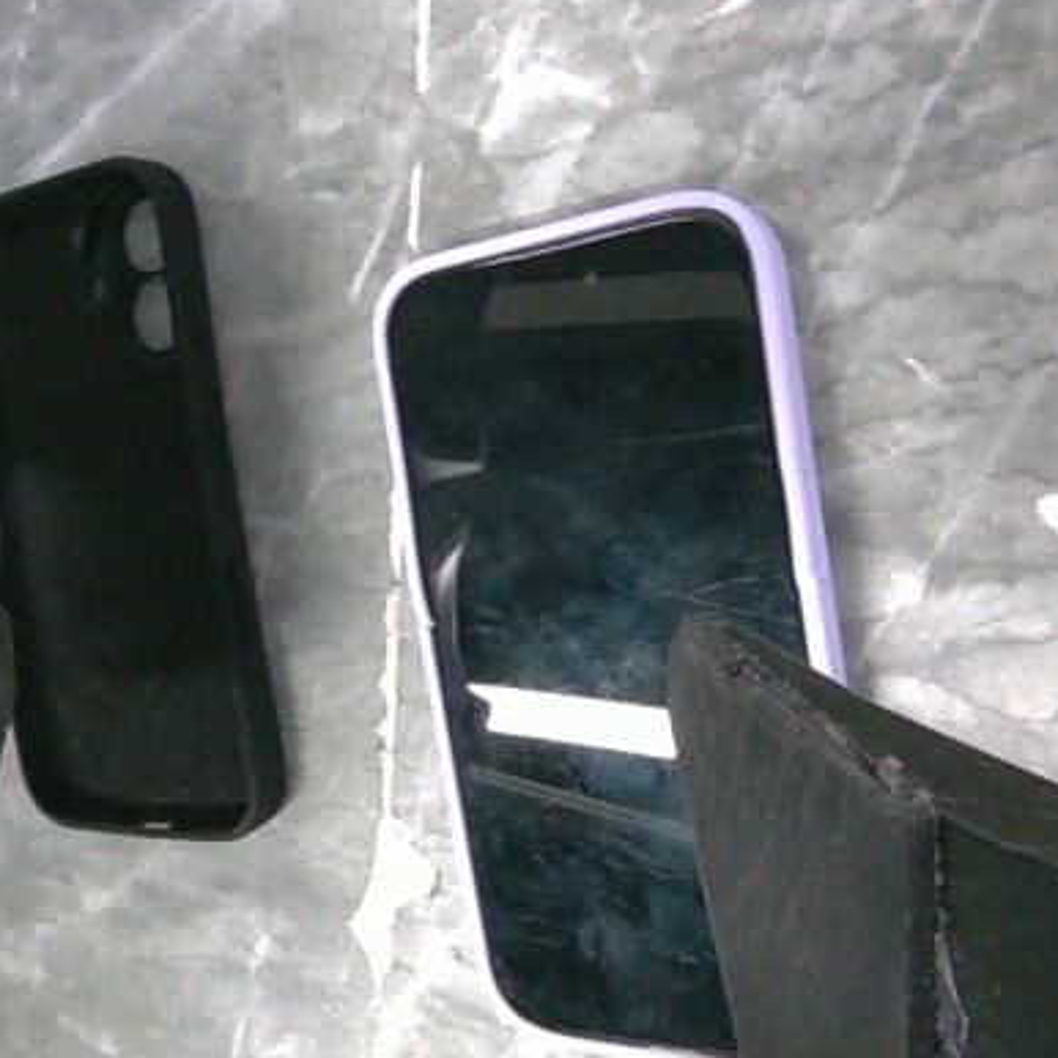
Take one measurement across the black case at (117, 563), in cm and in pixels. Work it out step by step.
Actual size: about 15.3 cm
Opposite edges: (53, 176), (162, 836)
Apparent size = sqrt((162 - 53)^2 + (836 - 176)^2) = 669 px
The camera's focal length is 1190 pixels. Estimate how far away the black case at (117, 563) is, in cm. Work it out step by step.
Depth = focal length * actual size / apparent size = 1190 * 15.3 / 669 = 27.2 cm
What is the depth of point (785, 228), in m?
0.198
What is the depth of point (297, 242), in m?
0.246
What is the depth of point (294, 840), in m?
0.267
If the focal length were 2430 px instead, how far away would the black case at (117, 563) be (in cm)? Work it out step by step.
Depth = focal length * actual size / apparent size = 2430 * 15.3 / 669 = 55.6 cm
